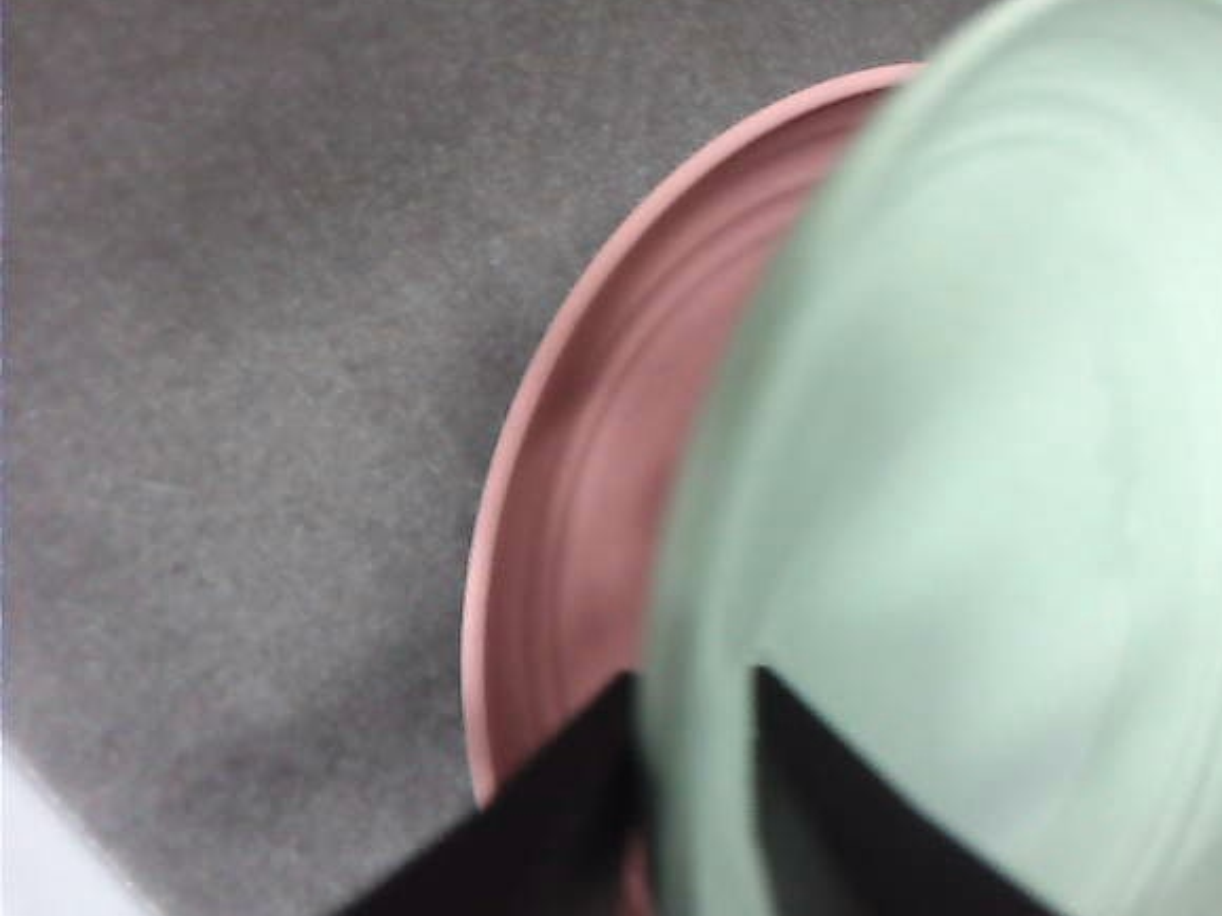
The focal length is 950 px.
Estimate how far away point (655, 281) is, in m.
0.155
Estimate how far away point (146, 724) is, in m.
0.159
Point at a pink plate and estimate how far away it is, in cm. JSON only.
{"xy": [594, 437], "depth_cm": 15.6}
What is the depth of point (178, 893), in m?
0.162
